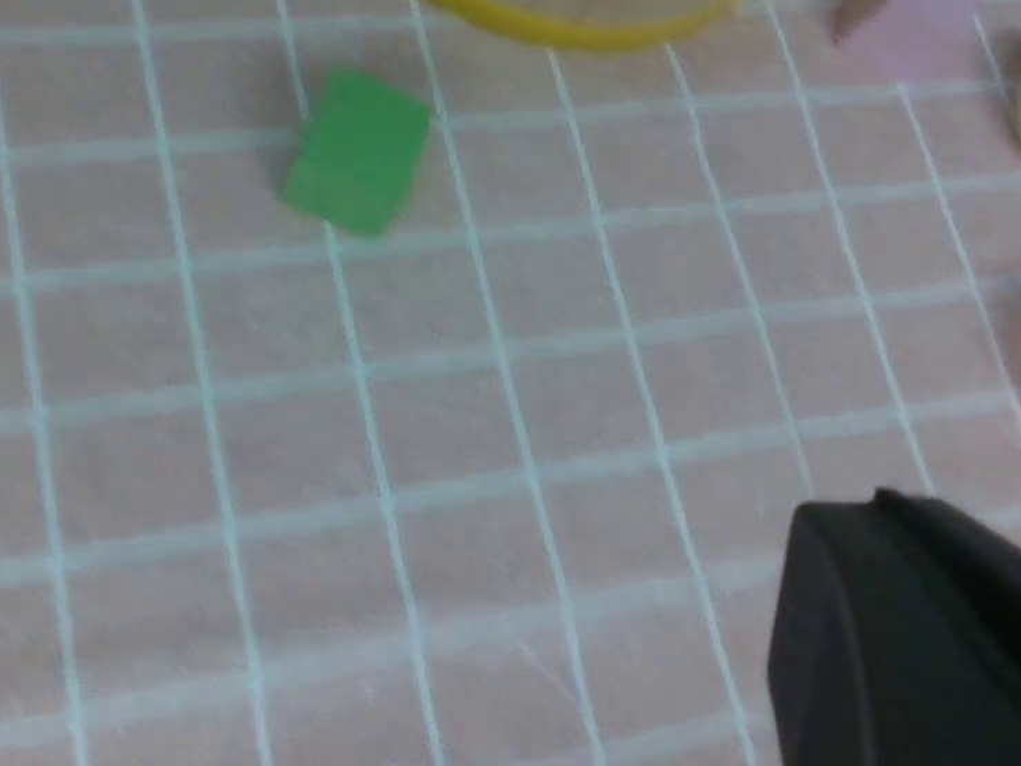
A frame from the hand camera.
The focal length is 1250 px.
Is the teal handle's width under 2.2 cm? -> Not in this picture
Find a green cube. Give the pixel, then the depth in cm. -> (358,151), 39 cm
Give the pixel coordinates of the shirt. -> Can't see any shirt
